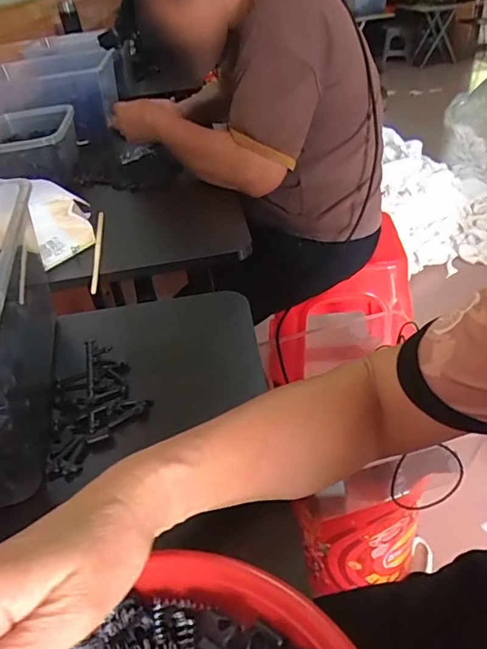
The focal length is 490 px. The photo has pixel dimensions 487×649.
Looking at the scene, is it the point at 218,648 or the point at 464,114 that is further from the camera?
the point at 464,114

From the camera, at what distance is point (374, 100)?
0.887m

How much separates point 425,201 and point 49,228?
5.459 feet

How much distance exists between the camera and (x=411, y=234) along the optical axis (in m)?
1.889

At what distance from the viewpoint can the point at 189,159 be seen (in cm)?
83.2

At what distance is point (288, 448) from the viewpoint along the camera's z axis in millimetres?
306

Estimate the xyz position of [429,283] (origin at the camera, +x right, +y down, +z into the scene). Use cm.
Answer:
(72.1, -15.9, 189.7)

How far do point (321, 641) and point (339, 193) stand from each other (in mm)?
815

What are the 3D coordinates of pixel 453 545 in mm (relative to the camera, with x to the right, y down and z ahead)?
(443, 467, 1033)

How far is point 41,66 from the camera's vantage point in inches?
47.73

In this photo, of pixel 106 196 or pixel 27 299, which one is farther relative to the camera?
pixel 106 196

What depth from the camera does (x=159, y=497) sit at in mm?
253

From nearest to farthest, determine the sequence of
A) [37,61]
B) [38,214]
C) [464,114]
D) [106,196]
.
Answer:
[38,214] → [106,196] → [37,61] → [464,114]

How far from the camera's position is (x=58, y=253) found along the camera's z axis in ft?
2.073

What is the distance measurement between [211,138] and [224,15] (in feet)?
1.596

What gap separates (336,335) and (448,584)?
1.155 m

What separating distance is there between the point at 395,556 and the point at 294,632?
73.9 centimetres

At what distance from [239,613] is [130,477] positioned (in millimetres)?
101

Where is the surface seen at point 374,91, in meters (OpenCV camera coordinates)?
(0.236, -0.421, 0.884)

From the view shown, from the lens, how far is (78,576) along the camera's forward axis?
200 mm

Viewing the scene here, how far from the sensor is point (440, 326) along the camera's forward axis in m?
0.316

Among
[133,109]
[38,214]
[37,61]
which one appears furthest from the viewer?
[37,61]

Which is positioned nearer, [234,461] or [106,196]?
[234,461]
